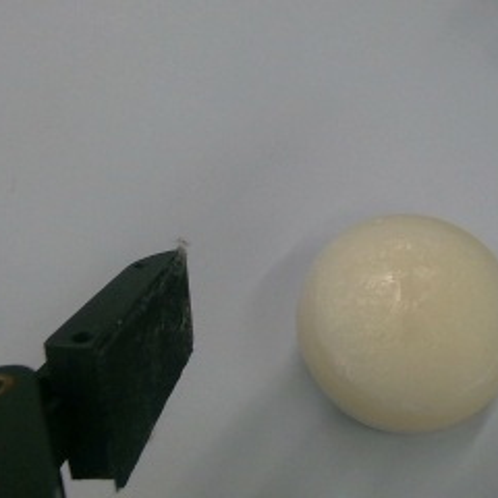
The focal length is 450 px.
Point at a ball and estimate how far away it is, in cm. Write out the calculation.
Location: (411, 320)
Edge pixels: (409, 214), (409, 432)
Apparent size = 432 − 214 = 218 px
True size ≈ 6.6 cm
Distance = focal length × true size / apparent size = 450 × 6.6 / 218 = 13.6 cm
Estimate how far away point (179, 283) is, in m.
0.091
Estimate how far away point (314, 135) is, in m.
0.206
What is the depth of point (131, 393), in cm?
7.3
